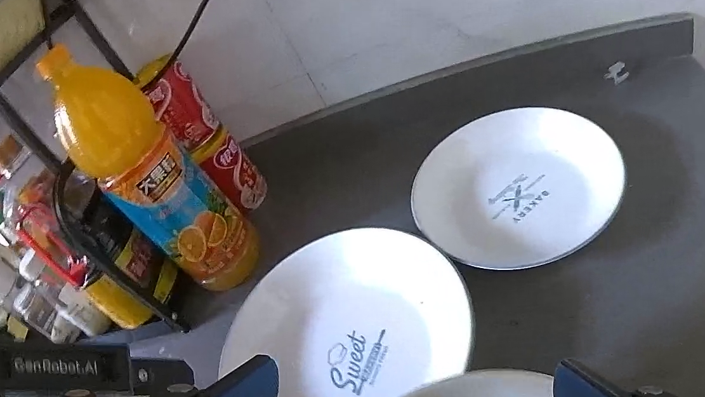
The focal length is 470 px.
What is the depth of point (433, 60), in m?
0.465
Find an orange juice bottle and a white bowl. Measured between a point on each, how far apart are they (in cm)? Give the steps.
Orange juice bottle: at (106, 126), depth ≈ 30.1 cm
White bowl: at (519, 188), depth ≈ 39.5 cm
Gap in the image plane ≈ 32.9 cm
Depth gap = 39.5 − 30.1 = 9.4 cm
Straight-line distance = √(gap in the image plane² + depth gap²) = √(32.9² + 9.4²) = 34.2 cm
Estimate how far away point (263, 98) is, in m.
0.488
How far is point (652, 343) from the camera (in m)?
0.285
